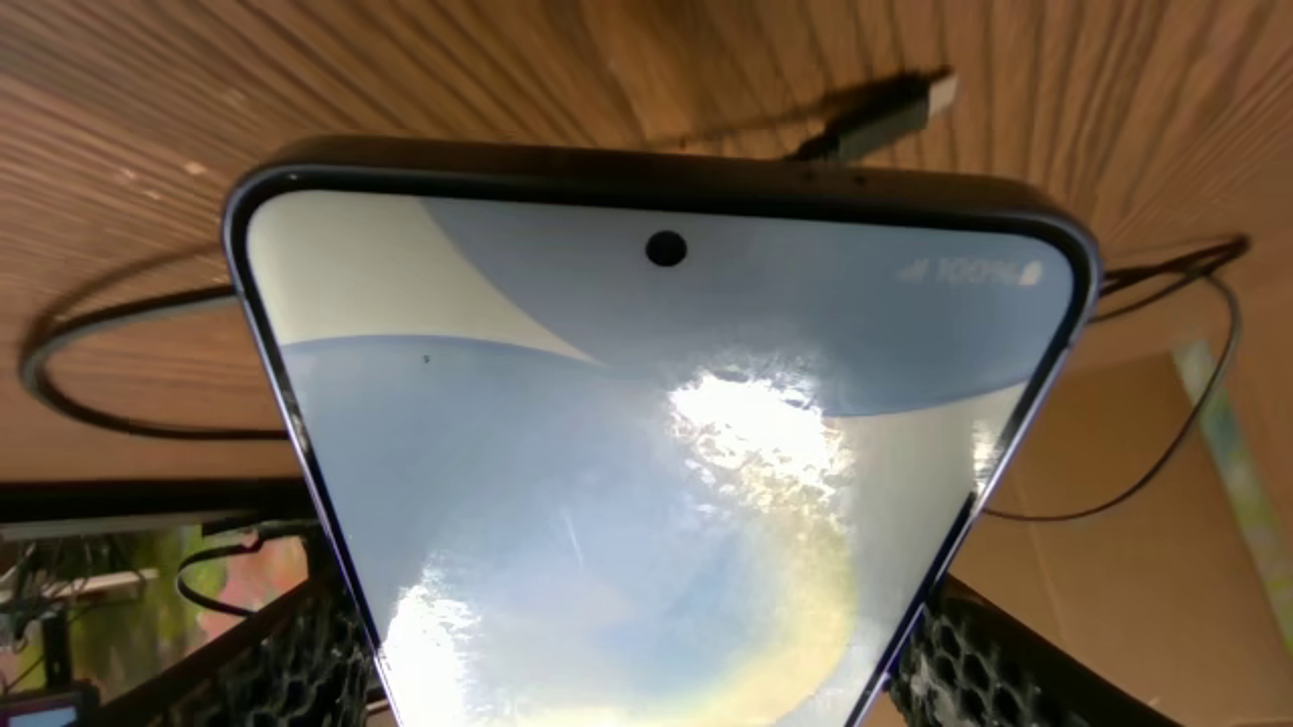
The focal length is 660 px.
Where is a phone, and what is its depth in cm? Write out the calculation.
Location: (661, 376)
Edge pixels: (289, 426), (1003, 462)
Apparent size = sqrt((1003 - 289)^2 + (462 - 426)^2) = 715 px
Actual size: about 7.7 cm
Depth = focal length * actual size / apparent size = 660 * 7.7 / 715 = 7.1 cm
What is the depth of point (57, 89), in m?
0.093
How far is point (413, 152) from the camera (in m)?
0.058
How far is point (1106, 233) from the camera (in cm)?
25.7
